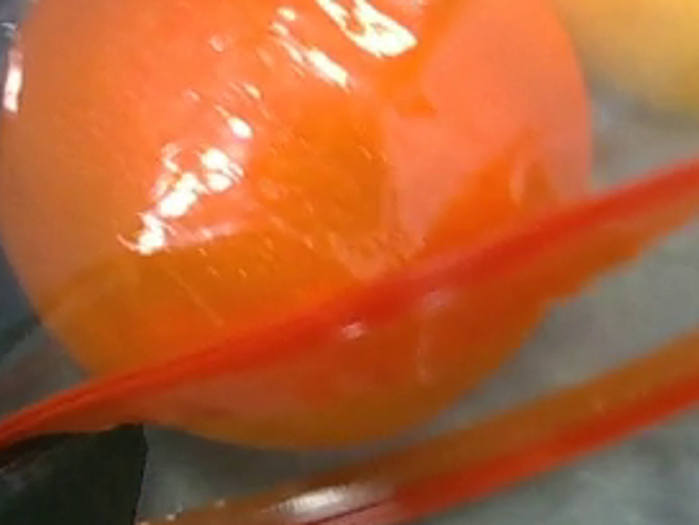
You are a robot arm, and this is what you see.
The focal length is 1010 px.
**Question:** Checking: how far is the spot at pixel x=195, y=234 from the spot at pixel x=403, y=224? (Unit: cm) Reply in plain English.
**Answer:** The spot at pixel x=195, y=234 and the spot at pixel x=403, y=224 sit about 2.6 cm from each other.

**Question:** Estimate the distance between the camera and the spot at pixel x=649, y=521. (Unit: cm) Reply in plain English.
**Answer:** The camera is separated from the spot at pixel x=649, y=521 by 17.1 cm.

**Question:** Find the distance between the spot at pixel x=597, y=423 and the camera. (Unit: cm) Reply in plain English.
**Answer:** By my estimate, the spot at pixel x=597, y=423 is 17.3 cm from the camera.

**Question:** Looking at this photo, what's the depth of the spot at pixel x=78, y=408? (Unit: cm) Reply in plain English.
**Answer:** The spot at pixel x=78, y=408 has a depth from the camera of 13.0 cm.

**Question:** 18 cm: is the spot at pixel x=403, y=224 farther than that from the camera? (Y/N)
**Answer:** N

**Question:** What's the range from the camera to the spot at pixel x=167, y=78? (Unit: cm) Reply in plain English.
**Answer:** The depth of the spot at pixel x=167, y=78 is 13.0 cm.

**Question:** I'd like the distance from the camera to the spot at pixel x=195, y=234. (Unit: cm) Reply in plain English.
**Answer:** Relative to the camera, the spot at pixel x=195, y=234 sits at a depth of 12.6 cm.

